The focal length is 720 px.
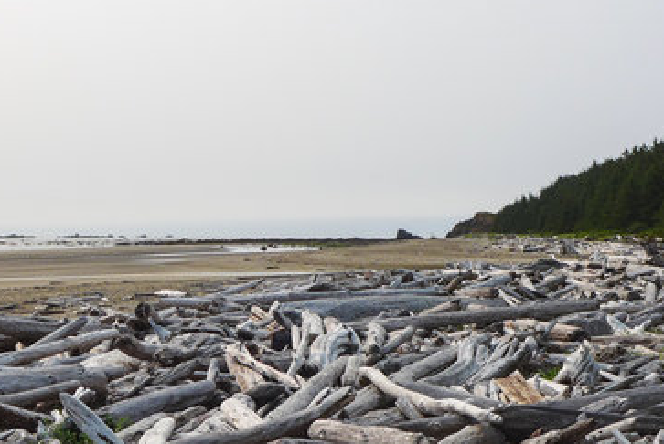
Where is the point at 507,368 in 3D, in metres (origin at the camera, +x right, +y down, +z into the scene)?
(2.04, 1.73, 8.59)

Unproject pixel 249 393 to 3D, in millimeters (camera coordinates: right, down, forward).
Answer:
(-880, 1816, 7470)

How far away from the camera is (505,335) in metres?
10.6

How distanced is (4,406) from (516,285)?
36.6 feet

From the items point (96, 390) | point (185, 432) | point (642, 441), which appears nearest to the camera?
point (642, 441)

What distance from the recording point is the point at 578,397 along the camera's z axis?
7.02 metres

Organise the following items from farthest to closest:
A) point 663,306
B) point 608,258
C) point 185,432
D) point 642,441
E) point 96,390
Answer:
1. point 608,258
2. point 663,306
3. point 96,390
4. point 185,432
5. point 642,441

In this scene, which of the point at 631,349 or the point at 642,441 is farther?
the point at 631,349

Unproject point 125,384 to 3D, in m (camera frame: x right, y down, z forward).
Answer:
(-2.58, 2.03, 8.73)

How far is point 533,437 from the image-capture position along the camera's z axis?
18.6 feet

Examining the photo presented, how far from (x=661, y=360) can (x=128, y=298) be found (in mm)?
14112

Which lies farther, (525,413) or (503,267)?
(503,267)

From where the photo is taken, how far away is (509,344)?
31.2ft

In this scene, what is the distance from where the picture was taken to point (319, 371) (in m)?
8.17

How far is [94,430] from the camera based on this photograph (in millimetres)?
6089

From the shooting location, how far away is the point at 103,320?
12.2 m

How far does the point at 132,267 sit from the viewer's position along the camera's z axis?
35.4 meters

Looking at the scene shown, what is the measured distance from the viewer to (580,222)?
259ft

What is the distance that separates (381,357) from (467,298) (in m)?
5.68

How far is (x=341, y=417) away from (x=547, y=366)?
350 centimetres

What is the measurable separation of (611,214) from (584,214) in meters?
7.27

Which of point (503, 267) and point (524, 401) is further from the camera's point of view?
point (503, 267)

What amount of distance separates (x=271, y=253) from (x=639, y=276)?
128 ft
